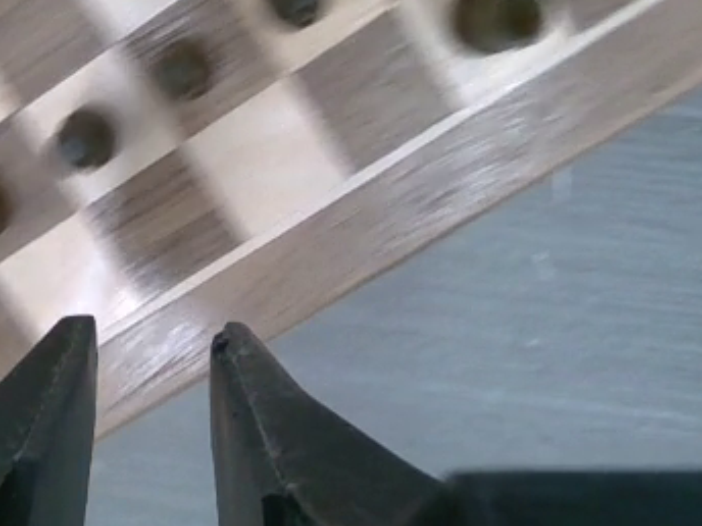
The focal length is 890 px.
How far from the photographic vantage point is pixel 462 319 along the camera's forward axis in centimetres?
26.1

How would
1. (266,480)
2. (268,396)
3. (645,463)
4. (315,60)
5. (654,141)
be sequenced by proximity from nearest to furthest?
(266,480)
(268,396)
(315,60)
(654,141)
(645,463)

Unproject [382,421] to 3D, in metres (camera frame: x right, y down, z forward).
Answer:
(0.008, 0.046, 0.266)

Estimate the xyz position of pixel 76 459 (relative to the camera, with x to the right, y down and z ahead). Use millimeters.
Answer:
(-37, 27, 115)

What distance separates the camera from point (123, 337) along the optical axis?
0.745ft

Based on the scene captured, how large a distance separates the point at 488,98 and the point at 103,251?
0.336 ft

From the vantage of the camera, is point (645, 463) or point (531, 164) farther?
point (645, 463)

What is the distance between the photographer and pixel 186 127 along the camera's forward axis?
21.6cm

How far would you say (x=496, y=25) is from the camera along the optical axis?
0.618 feet

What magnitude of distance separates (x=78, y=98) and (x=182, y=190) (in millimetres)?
35

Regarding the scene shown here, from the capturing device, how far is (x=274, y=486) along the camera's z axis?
0.255 feet

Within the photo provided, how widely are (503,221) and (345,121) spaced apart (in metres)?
0.060

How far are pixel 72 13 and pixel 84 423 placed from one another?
122mm

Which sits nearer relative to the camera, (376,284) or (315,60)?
(315,60)

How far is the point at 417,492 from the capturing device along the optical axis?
0.078 m

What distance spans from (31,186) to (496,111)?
0.117m

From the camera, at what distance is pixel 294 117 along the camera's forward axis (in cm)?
21.8

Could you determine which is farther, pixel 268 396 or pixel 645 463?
pixel 645 463

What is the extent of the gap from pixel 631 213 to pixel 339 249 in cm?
8.4

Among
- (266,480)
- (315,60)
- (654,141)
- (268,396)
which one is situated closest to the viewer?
(266,480)

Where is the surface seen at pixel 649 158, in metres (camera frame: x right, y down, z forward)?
(0.078, -0.028, 0.256)

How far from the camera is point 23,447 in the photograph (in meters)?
0.084

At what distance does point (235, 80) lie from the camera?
0.703 feet
